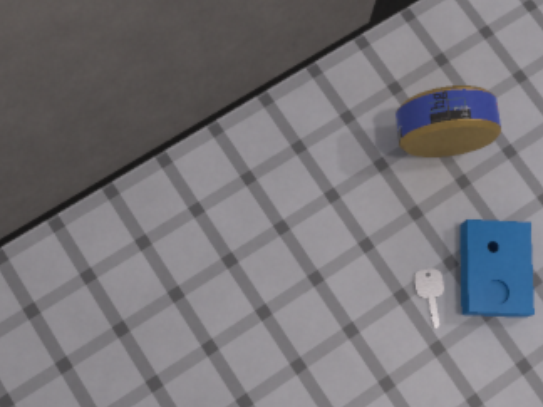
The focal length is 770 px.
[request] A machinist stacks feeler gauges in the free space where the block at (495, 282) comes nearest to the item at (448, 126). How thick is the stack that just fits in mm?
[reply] 62 millimeters
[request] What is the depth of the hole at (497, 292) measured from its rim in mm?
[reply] 5 millimeters
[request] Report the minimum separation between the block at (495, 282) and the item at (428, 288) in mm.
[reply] 16 millimeters
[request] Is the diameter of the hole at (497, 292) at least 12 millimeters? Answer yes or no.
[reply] Yes
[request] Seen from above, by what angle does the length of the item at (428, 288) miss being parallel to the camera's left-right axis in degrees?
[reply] 84°
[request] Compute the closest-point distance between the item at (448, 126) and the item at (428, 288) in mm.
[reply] 99 millimeters
